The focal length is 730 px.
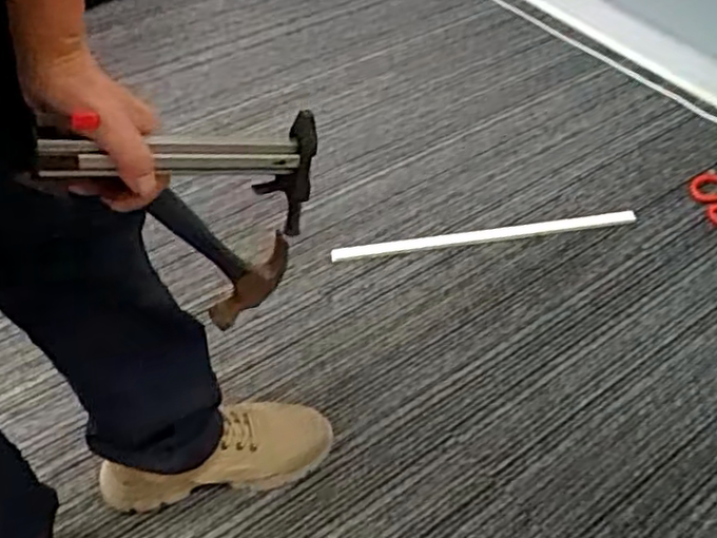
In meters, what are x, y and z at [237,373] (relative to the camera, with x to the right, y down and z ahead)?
(-0.171, 0.148, 1.036)

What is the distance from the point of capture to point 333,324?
3.627 ft

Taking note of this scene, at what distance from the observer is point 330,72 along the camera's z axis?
1.57 metres

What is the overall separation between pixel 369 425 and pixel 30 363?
19.29 inches

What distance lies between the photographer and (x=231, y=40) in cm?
162.2

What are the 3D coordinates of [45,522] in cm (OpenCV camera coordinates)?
(-32.1, 26.0, 75.3)

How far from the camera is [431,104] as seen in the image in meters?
1.48

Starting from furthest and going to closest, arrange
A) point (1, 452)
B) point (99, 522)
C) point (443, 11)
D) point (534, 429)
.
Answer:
point (443, 11) > point (534, 429) > point (99, 522) > point (1, 452)

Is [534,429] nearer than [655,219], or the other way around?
[534,429]

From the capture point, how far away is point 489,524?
907 millimetres

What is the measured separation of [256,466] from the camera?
0.86m

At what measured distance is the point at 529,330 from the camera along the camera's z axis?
44.06 inches

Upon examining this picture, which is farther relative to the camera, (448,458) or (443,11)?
(443,11)

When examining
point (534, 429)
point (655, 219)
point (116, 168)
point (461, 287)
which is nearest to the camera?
point (116, 168)

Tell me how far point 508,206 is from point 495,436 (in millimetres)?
435

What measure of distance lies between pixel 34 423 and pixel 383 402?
1.552 ft

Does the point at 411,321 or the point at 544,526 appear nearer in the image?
the point at 544,526

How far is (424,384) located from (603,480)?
26.6cm

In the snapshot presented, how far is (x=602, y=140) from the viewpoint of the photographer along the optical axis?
138.2 centimetres

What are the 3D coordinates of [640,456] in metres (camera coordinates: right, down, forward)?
(0.384, 0.255, 0.999)

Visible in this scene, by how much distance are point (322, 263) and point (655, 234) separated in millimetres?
562

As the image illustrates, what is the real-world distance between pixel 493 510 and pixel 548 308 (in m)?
0.34

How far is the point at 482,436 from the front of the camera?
0.97m
